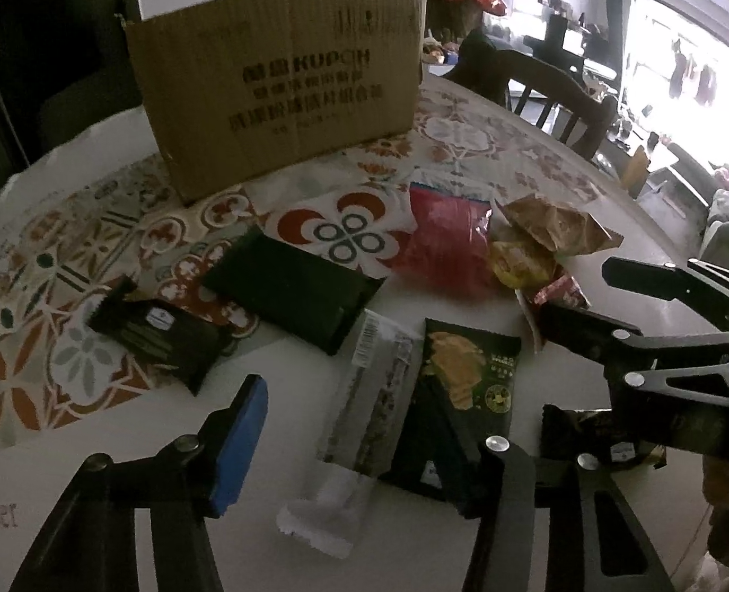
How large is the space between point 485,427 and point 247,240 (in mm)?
160

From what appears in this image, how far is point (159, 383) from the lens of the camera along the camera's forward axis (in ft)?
0.446

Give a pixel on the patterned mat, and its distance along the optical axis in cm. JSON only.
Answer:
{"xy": [80, 234], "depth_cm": 20.3}

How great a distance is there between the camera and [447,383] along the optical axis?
133 mm

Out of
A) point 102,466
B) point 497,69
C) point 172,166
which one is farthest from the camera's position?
point 497,69

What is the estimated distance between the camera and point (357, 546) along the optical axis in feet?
0.331

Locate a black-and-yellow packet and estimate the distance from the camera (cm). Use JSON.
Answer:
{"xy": [466, 383], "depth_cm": 13.4}

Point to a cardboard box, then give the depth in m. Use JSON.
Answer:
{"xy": [282, 76], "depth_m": 0.184}

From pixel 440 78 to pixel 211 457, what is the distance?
550 mm

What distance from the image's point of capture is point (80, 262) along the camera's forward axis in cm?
18.4

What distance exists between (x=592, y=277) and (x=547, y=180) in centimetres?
12.1

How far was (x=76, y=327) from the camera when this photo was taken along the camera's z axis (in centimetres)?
15.0

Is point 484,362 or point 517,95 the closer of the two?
point 484,362

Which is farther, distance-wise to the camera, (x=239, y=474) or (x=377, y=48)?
(x=377, y=48)

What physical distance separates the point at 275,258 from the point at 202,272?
4.9 cm

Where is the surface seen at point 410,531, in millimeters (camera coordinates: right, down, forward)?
(20, 94, 105)

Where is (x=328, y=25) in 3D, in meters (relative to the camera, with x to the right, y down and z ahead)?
(-0.020, -0.188, 0.168)

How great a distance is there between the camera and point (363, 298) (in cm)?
16.4

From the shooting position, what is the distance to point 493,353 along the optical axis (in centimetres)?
14.6

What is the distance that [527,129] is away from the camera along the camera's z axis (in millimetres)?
339

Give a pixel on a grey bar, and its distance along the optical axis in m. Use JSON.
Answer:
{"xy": [372, 409], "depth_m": 0.124}
